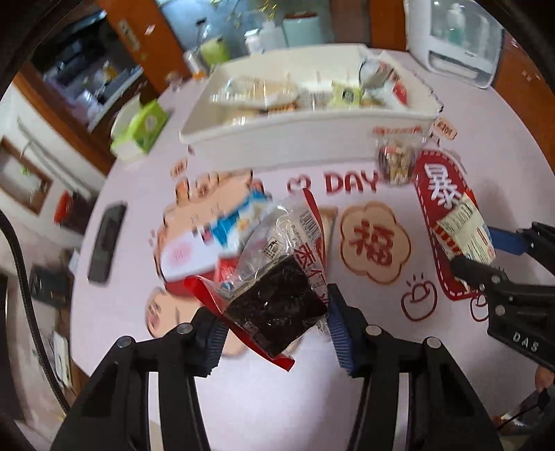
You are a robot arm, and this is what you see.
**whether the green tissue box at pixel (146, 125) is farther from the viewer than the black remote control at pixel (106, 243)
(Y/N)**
Y

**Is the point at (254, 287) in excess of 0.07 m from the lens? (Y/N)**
Y

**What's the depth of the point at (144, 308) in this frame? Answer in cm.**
23.8 cm.

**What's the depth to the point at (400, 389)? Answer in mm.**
Around 141 mm.

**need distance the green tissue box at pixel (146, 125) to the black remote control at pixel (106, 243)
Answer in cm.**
~26.4 cm

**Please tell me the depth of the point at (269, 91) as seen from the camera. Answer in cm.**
Close to 27.2 cm.

